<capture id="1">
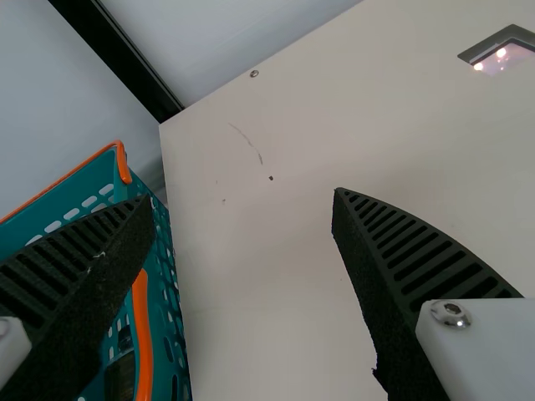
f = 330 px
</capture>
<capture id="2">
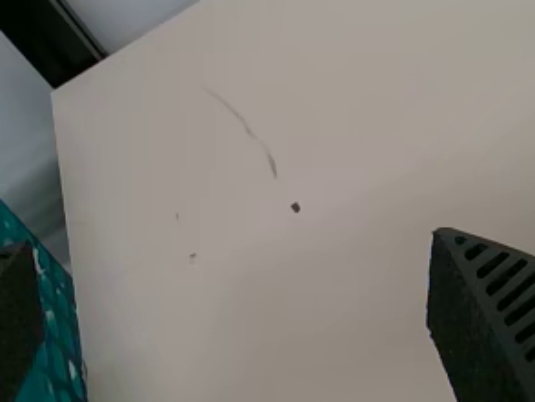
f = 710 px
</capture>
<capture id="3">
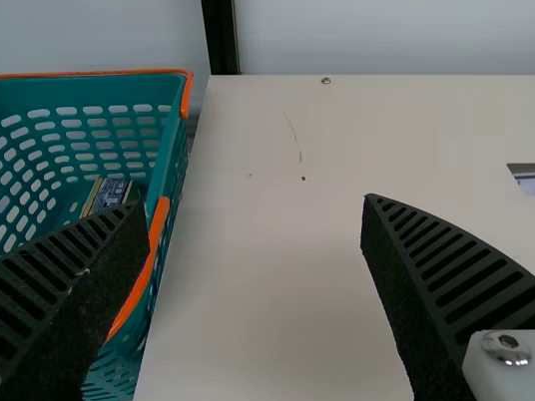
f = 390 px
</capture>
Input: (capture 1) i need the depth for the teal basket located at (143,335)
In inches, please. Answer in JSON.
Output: {"value_in": 8.7}
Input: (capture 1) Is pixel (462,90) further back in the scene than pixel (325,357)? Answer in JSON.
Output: {"value": true}
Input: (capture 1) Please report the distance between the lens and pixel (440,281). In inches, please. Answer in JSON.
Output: {"value_in": 3.2}
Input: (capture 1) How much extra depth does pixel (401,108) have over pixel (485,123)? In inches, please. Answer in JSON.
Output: {"value_in": 1.8}
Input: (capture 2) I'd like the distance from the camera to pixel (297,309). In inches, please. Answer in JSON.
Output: {"value_in": 12.6}
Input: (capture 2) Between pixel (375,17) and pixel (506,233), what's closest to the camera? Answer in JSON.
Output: {"value": "pixel (506,233)"}
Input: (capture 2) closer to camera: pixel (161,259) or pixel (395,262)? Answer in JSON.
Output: {"value": "pixel (395,262)"}
